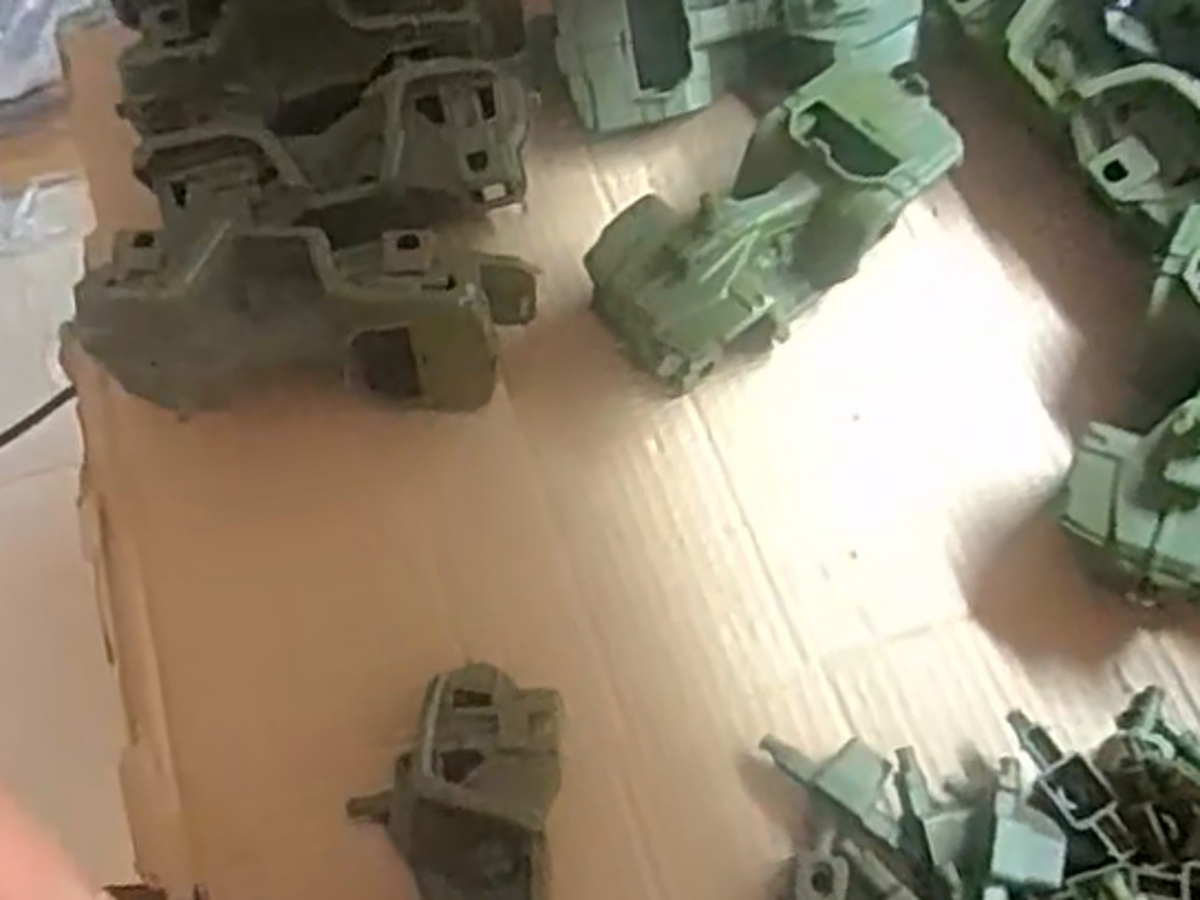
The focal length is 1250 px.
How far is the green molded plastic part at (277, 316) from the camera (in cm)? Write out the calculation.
Endpoints: (73, 316), (534, 316)
Actual size: about 20.0 cm
Size in pixels = 534 - 73 = 461 px
Depth = focal length * actual size / size in pixels = 1250 * 20.0 / 461 = 54.2 cm
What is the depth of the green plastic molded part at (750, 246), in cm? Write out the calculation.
Endpoints: (617, 338), (942, 113)
Actual size: about 17.7 cm
Size in pixels = sqrt((942 - 617)^2 + (338 - 113)^2) = 395 px
Depth = focal length * actual size / size in pixels = 1250 * 17.7 / 395 = 56.0 cm
